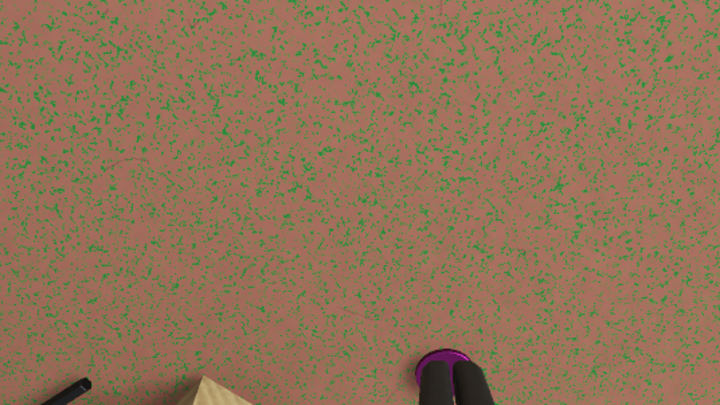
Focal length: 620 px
**please estimate depth for the point at (593, 322)**
20 centimetres

**Check whether the distance from the camera to the point at (711, 4) exceeds 30 centimetres.**
No

**What distance separates the point at (130, 51) from the point at (711, 4)?**
15 centimetres

**Compared with the point at (130, 51), is the point at (363, 259) farther from the camera?**
Yes

**Depth reading at the point at (243, 139)?**
17 centimetres

**Find the distance between the point at (34, 129) and the camera.**
17 centimetres

